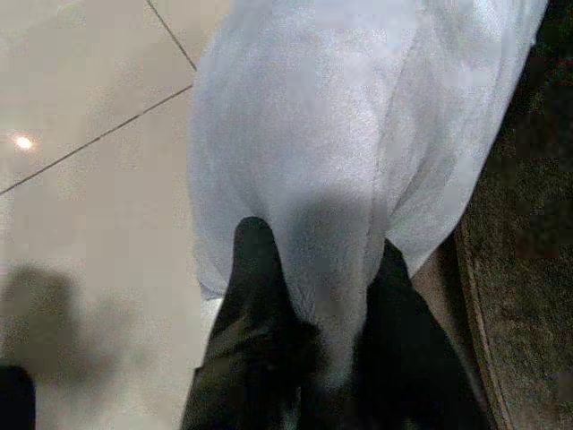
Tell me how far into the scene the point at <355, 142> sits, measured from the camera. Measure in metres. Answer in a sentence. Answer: The range from the camera to the point at <355, 142> is 0.062 m.
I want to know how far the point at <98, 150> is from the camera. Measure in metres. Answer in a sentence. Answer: The point at <98, 150> has a depth from the camera of 0.553 m.
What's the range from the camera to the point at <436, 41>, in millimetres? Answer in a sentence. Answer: The point at <436, 41> is at a depth of 74 mm.
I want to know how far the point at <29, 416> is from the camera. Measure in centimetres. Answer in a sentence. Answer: The depth of the point at <29, 416> is 47.3 cm.
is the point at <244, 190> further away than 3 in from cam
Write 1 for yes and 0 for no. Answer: 1
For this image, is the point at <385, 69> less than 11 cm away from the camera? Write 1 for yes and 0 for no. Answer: 1
